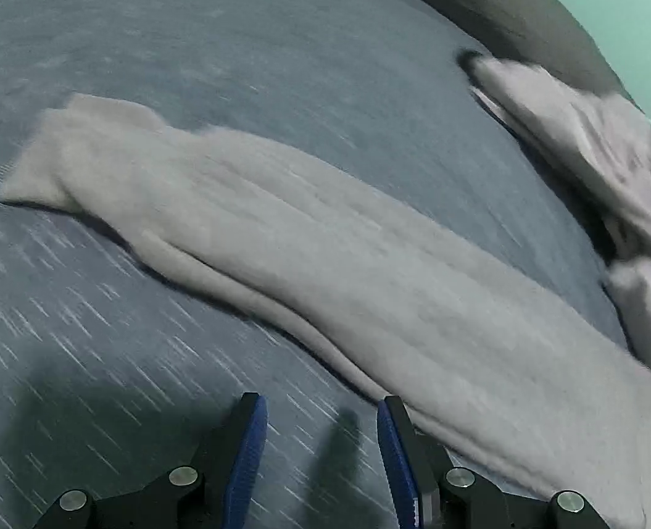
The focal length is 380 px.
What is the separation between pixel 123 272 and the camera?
0.361 ft

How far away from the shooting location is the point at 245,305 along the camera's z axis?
126 mm

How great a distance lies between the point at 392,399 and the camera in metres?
0.107

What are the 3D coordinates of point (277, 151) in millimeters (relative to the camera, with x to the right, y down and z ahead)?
(-21, -50, 160)

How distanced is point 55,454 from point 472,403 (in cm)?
15.5

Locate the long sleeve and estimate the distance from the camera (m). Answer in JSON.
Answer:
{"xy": [319, 265], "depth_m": 0.141}

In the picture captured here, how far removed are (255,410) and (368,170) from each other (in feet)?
0.474

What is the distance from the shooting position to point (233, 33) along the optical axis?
0.213 meters

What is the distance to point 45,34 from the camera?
136mm

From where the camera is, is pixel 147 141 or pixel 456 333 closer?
pixel 147 141

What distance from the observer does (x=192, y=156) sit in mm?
141

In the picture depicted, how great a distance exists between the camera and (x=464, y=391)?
0.147 m

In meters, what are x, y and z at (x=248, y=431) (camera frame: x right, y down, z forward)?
(-0.019, 0.041, 0.086)

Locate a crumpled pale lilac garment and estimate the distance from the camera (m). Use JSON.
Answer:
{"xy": [628, 191], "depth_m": 0.340}

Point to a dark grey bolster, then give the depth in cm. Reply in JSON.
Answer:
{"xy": [505, 6], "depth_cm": 52.4}

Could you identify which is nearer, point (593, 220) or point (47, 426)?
point (47, 426)

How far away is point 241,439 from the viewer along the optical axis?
82 mm

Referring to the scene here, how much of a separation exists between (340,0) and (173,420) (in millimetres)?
424

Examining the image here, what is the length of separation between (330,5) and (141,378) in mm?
376

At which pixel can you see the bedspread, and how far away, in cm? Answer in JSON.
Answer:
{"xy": [11, 376], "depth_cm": 7.7}

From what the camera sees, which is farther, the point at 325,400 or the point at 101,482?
the point at 325,400
